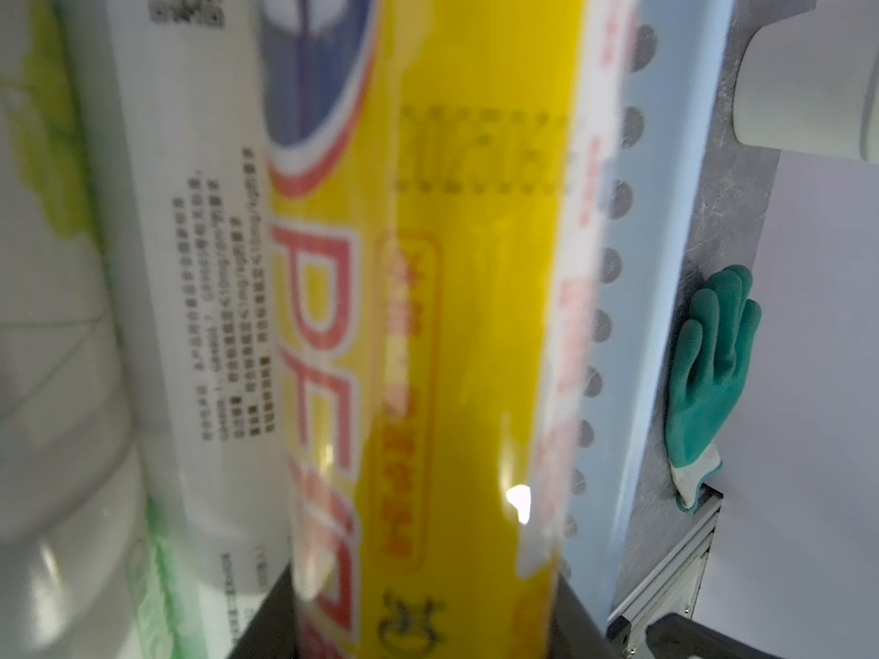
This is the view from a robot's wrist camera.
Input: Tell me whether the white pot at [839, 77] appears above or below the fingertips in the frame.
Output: Above.
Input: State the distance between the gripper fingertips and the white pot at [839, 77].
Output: Around 0.321 m.
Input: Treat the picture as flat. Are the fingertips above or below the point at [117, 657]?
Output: Above.
